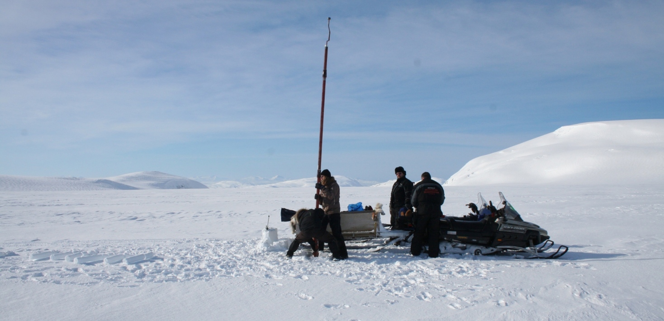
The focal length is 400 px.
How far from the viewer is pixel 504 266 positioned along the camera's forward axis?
239 inches

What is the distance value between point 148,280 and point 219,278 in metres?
0.92

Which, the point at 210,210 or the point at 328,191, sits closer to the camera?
the point at 328,191

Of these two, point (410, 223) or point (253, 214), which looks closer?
point (410, 223)

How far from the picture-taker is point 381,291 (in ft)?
15.9

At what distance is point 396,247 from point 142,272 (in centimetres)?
435

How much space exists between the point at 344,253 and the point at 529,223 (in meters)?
3.24

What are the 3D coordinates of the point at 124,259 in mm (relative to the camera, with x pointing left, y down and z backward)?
(3290, 1564, -6324)

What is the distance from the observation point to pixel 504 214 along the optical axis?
22.6 ft

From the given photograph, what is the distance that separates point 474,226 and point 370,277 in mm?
2450

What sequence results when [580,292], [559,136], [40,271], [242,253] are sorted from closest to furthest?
[580,292] → [40,271] → [242,253] → [559,136]

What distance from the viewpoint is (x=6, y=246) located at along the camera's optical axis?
828cm

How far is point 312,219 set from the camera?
6.62m

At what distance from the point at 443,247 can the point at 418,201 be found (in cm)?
92

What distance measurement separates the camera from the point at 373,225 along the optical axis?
7.34 m

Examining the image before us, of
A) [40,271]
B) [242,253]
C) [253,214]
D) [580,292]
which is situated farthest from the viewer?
[253,214]

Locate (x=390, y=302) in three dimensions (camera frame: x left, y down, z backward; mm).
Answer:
(-653, 1582, -4457)

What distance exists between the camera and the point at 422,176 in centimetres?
712

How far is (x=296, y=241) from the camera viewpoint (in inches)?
266

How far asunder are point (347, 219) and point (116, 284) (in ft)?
12.6

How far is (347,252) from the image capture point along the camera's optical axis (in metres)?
6.80

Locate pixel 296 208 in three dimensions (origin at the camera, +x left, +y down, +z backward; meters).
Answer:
(1.55, 2.08, -17.39)
